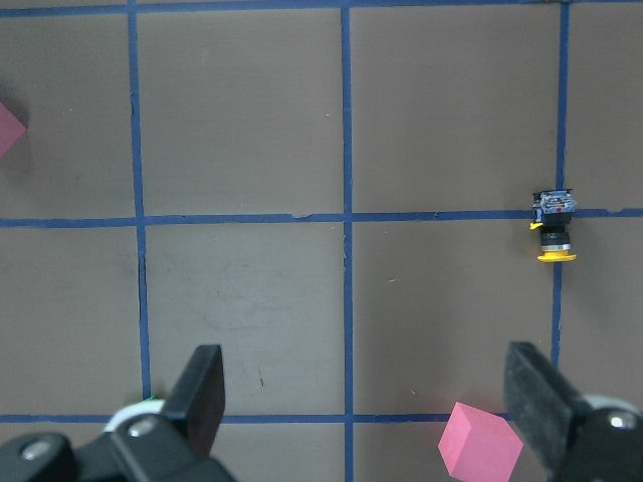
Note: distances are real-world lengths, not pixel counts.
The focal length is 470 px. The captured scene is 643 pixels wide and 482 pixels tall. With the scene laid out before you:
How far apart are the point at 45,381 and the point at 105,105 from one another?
33.0 centimetres

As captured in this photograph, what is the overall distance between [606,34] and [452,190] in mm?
237

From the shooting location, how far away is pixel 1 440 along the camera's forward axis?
55.8 cm

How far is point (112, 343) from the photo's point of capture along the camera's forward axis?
548 mm

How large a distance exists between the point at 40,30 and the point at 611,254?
68.9cm

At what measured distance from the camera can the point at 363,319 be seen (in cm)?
54.1

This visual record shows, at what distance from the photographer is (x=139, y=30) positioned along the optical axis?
20.50 inches

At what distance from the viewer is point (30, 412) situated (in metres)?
0.556

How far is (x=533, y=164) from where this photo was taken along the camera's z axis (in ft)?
1.724

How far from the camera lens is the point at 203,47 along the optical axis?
521 millimetres

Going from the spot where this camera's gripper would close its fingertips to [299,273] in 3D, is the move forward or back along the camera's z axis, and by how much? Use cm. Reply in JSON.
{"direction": "forward", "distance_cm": 38.0}

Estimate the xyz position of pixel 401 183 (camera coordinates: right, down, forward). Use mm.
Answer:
(81, -63, 529)

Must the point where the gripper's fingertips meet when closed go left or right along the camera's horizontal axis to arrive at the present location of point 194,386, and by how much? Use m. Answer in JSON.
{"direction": "left", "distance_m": 0.045}

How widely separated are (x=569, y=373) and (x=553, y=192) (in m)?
0.213

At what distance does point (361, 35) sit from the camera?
0.518 metres

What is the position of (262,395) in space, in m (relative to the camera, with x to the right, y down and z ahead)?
(-0.078, 0.183, 0.550)

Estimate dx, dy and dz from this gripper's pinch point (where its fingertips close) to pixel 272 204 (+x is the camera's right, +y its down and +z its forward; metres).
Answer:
(-0.076, -0.078, 0.374)

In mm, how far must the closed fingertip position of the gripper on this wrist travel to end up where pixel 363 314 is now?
386

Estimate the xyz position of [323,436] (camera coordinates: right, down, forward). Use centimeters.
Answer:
(-0.8, 23.2, 55.2)

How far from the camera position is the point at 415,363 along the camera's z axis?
0.544 m

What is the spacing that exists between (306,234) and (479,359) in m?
0.247

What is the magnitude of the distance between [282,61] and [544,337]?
0.431m
